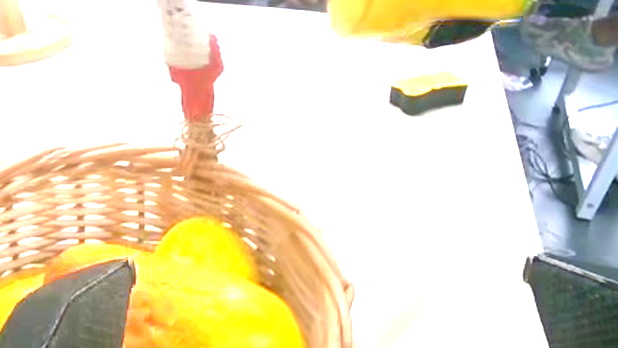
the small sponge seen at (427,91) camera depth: 52.7 cm
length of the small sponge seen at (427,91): 7.6 cm
